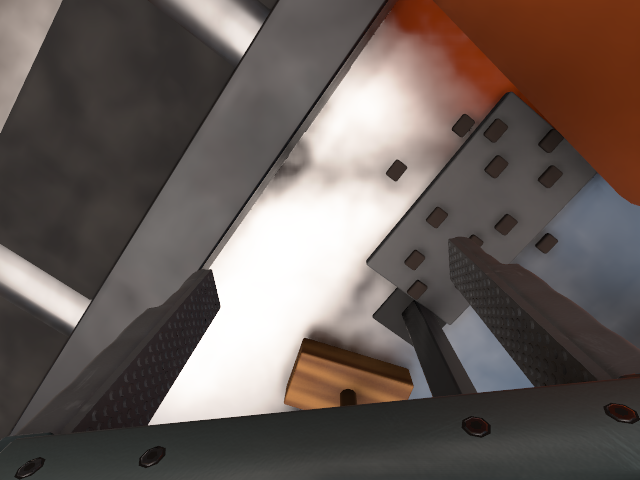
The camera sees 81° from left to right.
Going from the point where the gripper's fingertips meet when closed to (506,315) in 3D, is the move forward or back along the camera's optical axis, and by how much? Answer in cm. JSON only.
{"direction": "back", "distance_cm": 7.2}

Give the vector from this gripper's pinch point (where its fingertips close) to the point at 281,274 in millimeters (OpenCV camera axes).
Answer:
(-42, 13, 143)

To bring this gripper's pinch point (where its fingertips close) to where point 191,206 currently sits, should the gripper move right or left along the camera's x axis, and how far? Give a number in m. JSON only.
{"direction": "left", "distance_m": 0.088}

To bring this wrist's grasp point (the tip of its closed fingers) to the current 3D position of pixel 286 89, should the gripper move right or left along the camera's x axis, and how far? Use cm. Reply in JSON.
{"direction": "left", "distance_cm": 2.5}

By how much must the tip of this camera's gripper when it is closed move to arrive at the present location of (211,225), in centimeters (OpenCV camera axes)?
(-7.7, -2.8, 3.8)

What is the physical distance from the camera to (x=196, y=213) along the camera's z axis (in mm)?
244

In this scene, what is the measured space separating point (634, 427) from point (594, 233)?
0.333m

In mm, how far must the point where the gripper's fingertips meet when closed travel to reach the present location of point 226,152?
100

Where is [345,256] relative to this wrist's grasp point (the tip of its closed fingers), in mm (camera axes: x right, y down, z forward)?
(18, -4, 136)

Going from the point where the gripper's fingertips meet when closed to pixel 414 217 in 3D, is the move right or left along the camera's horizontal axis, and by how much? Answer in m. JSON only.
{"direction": "right", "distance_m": 0.075}

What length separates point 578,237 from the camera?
1.090 feet

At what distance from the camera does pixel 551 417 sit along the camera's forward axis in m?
0.065

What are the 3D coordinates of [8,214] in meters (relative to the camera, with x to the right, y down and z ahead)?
(-0.270, -0.022, 0.326)

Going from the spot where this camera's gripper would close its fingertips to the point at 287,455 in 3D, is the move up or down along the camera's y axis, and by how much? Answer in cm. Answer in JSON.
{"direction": "down", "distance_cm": 1.9}

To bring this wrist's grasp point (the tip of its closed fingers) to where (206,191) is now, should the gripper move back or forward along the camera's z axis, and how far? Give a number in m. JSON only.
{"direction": "forward", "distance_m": 0.032}

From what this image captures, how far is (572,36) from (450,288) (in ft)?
0.739

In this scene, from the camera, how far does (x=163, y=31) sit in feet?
0.926

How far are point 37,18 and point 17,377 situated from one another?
0.330 metres

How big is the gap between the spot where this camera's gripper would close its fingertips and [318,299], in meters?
0.154

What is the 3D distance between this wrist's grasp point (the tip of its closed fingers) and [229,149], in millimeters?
99
